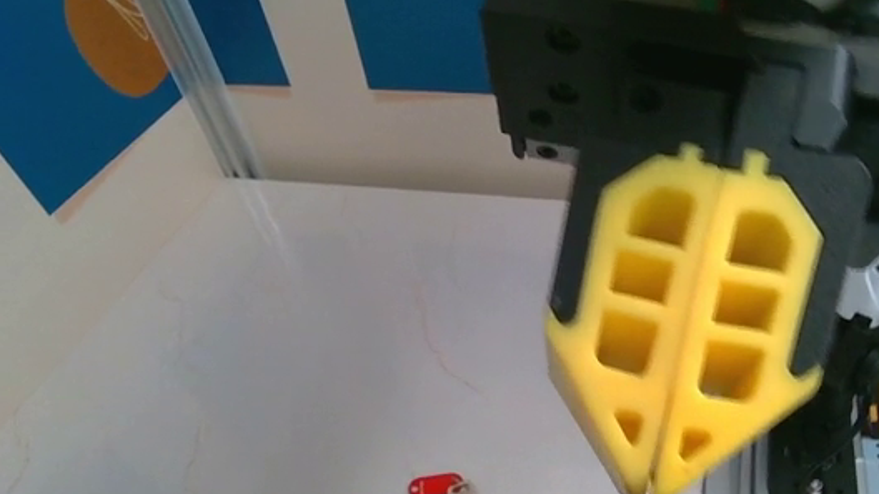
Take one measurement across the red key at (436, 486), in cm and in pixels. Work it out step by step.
True size ≈ 4.6 cm
Edges: (408, 490), (459, 483)
Size in the image = √((459 - 408)² + (490 - 483)²) = 51 px
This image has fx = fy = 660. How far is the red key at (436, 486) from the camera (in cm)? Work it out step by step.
Distance from the camera = focal length · true size / size in the image = 660 · 4.6 / 51 = 59.5 cm
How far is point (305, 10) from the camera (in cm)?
76.9
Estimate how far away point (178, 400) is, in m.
0.677
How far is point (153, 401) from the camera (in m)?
0.678
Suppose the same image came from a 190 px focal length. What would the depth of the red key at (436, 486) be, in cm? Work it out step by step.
Distance from the camera = focal length · true size / size in the image = 190 · 4.6 / 51 = 17.1 cm
